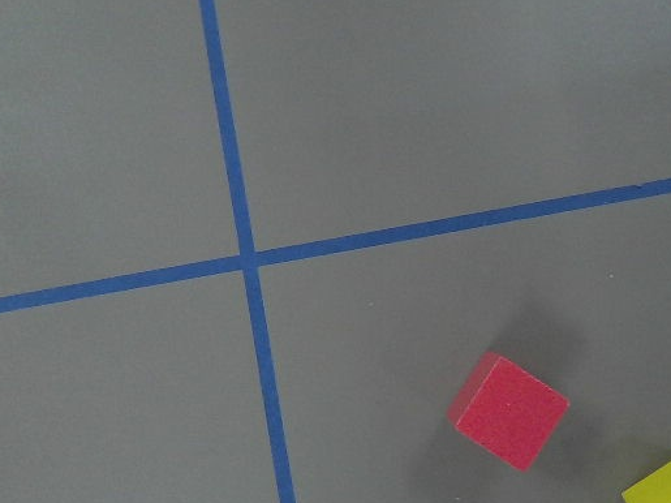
how wide the red block is?
(A) 3.4 cm
(B) 5.8 cm
(B) 5.8 cm
